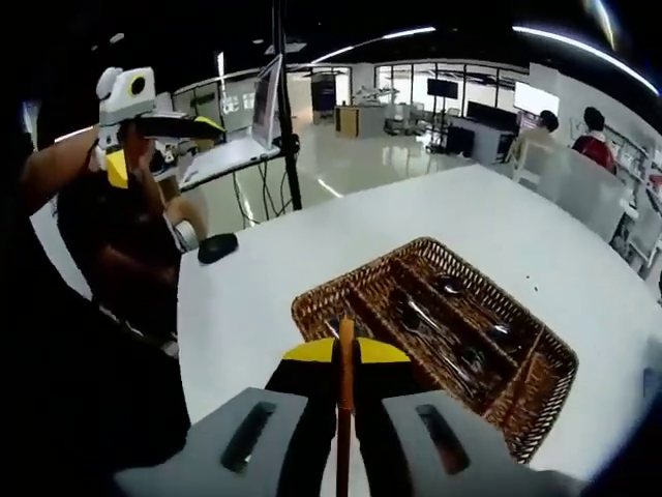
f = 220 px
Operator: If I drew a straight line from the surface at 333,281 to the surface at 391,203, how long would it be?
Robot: 33.3 cm
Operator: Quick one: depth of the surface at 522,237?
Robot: 41.3 cm
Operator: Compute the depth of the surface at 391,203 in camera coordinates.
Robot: 55.1 cm
